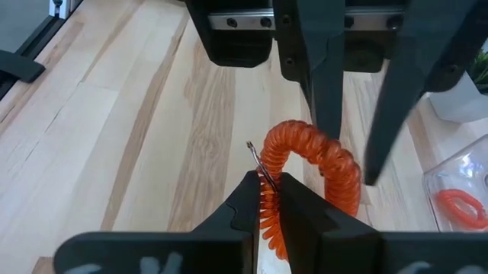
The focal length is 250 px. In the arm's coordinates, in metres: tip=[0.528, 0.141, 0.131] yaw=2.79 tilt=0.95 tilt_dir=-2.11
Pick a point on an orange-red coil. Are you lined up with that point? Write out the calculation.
Orange-red coil: pixel (295, 137)
Going straight down, the gripper lands at: (269, 180)
Error right in the image ≈ 0.001 m
Error up in the image ≈ 0.006 m
Image right, in the arm's axes = (cos(yaw), sin(yaw)) = (cos(2.79), sin(2.79)) = (-0.939, 0.344)
Image up, in the arm's axes = (-sin(yaw), cos(yaw)) = (-0.344, -0.939)
Move = error right × image right + error up × image up = 0.001 × (-0.939, 0.344) + 0.006 × (-0.344, -0.939) = (-0.003, -0.005) m
Target = tip + move = (0.528, 0.141) + (-0.003, -0.005) = (0.525, 0.136) m
Length of the move = √((-0.003)² + (-0.005)²) = 0.006 m
Lined up (within 0.02 m)? 0.006 < 0.02, so yes
